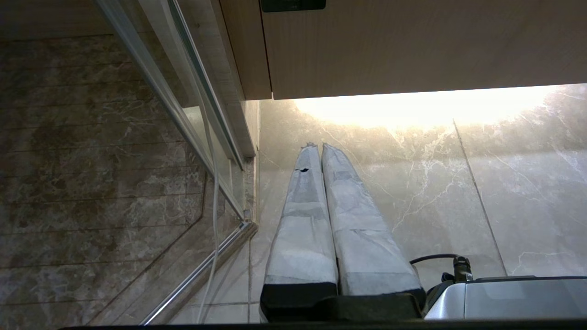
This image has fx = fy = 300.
(1) Please report how much more distance separates the camera from pixel <108, 146> than from pixel <371, 51>. Give it in centimeters. Number only.
Solution: 22.7
(2) does the camera sit more than 100cm from pixel <52, 197>
Reply YES or NO.
Solution: NO
(3) Estimate depth: pixel <229, 49>. Give it in centimeters. Number only.
Solution: 47.6
